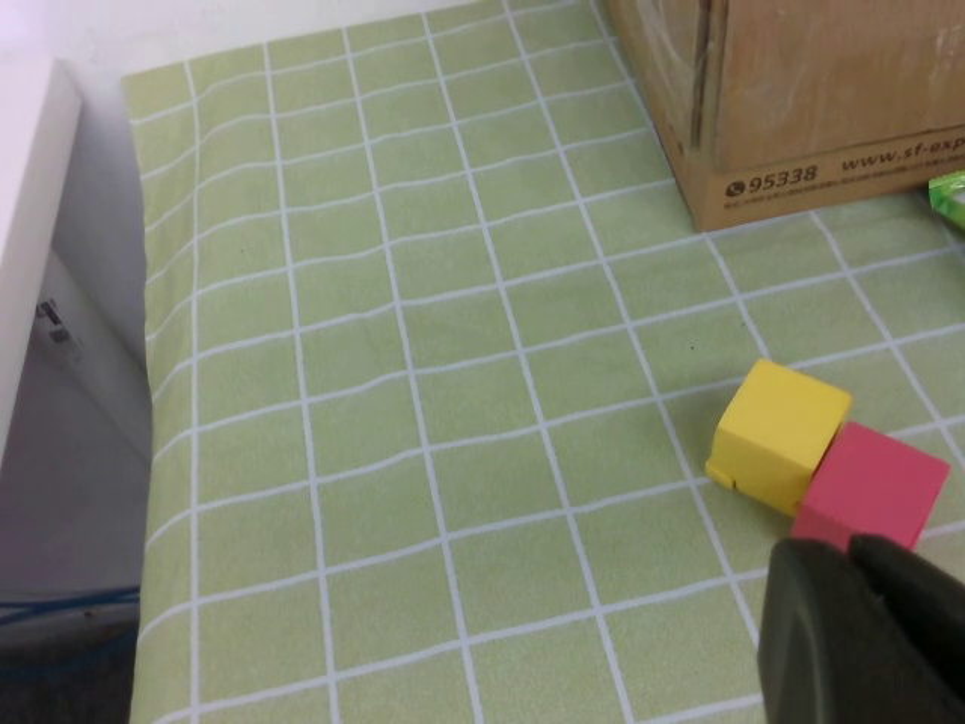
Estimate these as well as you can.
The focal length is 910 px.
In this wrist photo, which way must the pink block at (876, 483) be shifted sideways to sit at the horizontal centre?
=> left
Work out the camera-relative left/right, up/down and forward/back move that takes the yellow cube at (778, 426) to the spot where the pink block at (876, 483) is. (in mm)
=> right: 26; down: 18; back: 18
